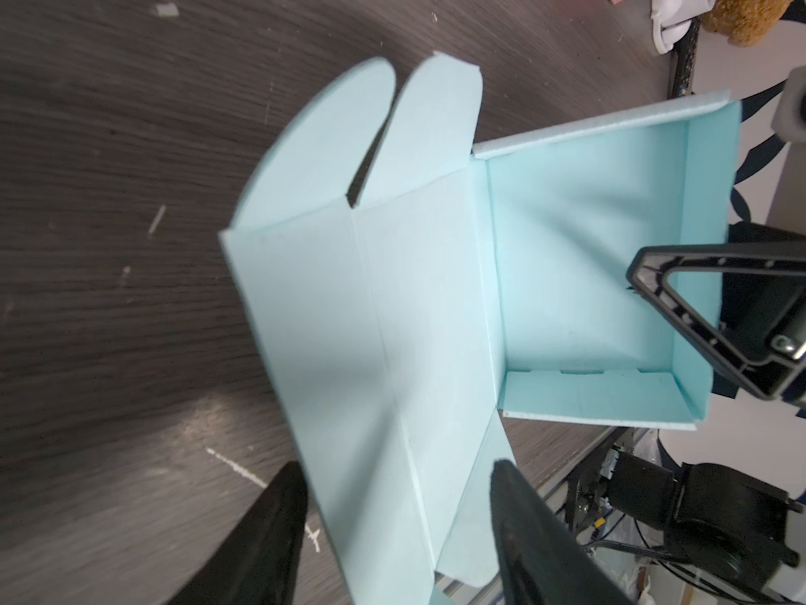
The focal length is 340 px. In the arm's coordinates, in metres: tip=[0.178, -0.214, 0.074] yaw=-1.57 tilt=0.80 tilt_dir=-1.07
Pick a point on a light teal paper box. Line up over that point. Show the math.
Light teal paper box: pixel (441, 303)
Where the gripper would land: (295, 409)
Gap right in the picture: about 0.061 m
Gap up in the picture: about 0.037 m
Picture right, in the arm's axes = (cos(yaw), sin(yaw)) = (cos(-1.57), sin(-1.57)) = (0.001, -1.000)
Picture up, in the arm's axes = (-sin(yaw), cos(yaw)) = (1.000, 0.001)
Move = gap right * picture right + gap up * picture up = 0.061 * (0.001, -1.000) + 0.037 * (1.000, 0.001) = (0.037, -0.061) m
Goal = tip + move = (0.178, -0.214) + (0.037, -0.061) = (0.215, -0.275) m
Length of the move = sqrt(0.037^2 + (-0.061)^2) = 0.071 m
Lined up before moving (within 0.02 m)? 0.071 >= 0.02, so no
